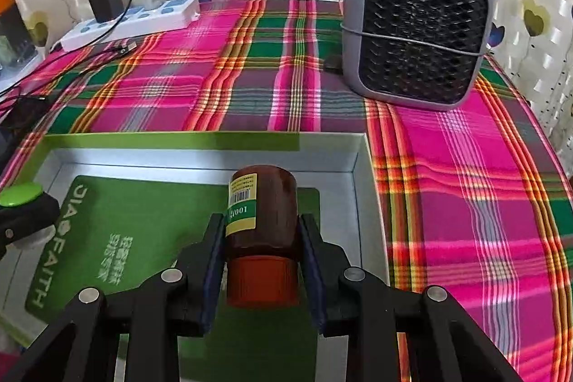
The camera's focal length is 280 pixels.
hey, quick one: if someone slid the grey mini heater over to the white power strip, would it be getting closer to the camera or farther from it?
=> farther
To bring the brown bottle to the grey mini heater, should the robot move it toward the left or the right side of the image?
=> right
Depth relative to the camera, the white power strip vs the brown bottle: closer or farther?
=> farther
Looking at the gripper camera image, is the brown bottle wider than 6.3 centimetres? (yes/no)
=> no
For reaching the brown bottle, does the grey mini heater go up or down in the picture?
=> down
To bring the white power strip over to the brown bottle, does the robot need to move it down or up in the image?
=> down
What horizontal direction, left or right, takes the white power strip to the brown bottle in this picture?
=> right
